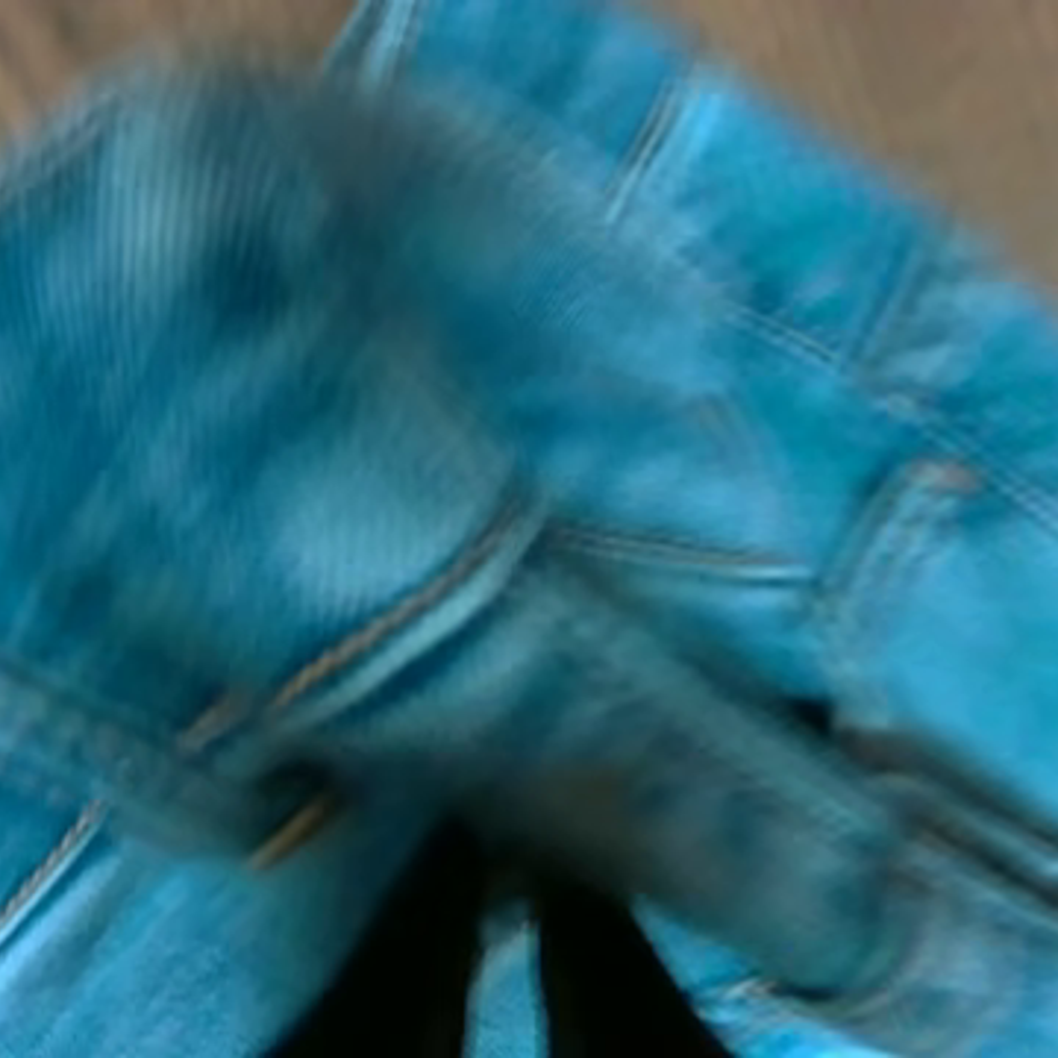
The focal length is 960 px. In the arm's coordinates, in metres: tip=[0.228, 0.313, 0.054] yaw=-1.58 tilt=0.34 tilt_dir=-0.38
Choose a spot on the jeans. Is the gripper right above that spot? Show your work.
Jeans: at (424, 442)
Going straight down, the gripper lands at: (465, 705)
Offset right in the picture ≈ -0.006 m
Offset up in the picture ≈ 0.040 m
Picture right, in the arm's axes = (cos(yaw), sin(yaw)) = (cos(-1.58), sin(-1.58)) = (-0.009, -1.000)
Picture up, in the arm's axes = (-sin(yaw), cos(yaw)) = (1.000, -0.009)
Move = offset right · picture right + offset up · picture up = -0.006 · (-0.009, -1.000) + 0.040 · (1.000, -0.009) = (0.040, 0.006) m
Target = tip + move = (0.228, 0.313) + (0.040, 0.006) = (0.268, 0.319) m
Length of the move = √(0.040² + 0.006²) = 0.040 m
Lined up (within 0.02 m)? 0.040 ≥ 0.02, so no
